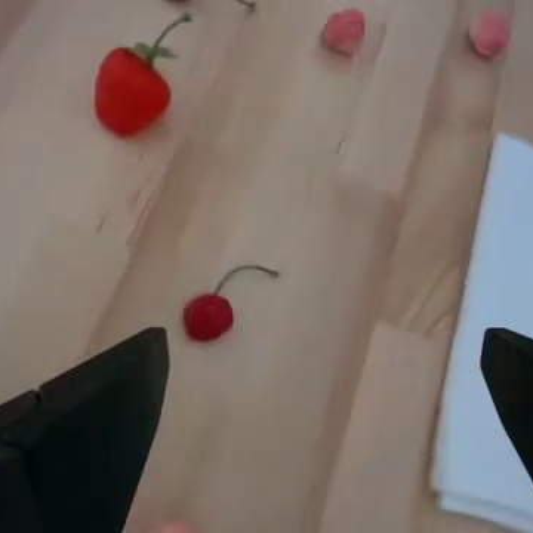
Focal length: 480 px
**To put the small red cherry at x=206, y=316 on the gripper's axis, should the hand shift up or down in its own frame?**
down

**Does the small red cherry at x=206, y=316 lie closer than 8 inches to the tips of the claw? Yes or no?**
yes

